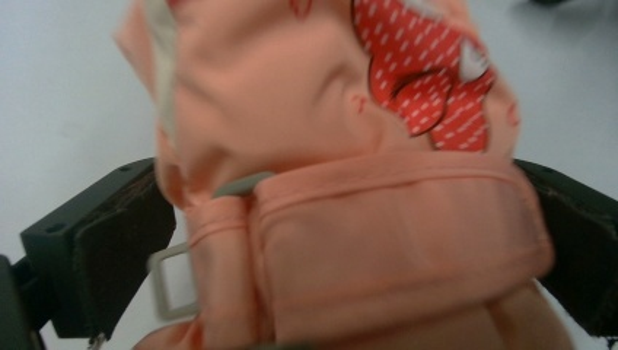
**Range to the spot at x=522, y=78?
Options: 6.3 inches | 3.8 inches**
6.3 inches

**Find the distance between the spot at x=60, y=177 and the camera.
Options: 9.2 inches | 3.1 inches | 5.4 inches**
5.4 inches

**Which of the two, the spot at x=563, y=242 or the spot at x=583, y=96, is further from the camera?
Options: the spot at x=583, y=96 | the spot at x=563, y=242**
the spot at x=583, y=96

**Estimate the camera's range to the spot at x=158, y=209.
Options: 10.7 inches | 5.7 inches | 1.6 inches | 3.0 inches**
3.0 inches

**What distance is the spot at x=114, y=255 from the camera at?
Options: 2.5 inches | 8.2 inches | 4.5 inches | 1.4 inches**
2.5 inches

